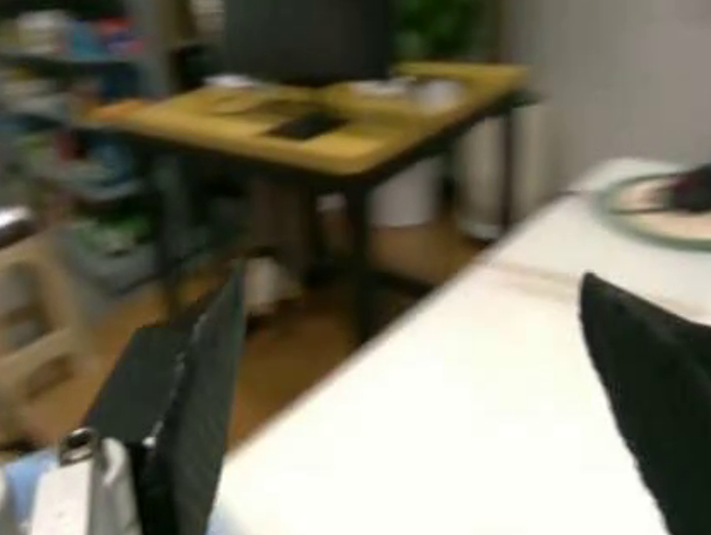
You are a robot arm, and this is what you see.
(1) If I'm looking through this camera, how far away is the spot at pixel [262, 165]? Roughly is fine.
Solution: 133 centimeters
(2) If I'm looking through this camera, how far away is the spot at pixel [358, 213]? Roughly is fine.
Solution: 118 centimeters
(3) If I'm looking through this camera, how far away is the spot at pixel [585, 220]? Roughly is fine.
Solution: 72 centimeters
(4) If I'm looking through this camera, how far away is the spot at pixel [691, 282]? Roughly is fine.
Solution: 58 centimeters
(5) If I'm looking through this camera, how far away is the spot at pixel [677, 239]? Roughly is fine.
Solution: 64 centimeters
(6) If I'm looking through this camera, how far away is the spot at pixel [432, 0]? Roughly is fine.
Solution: 235 centimeters
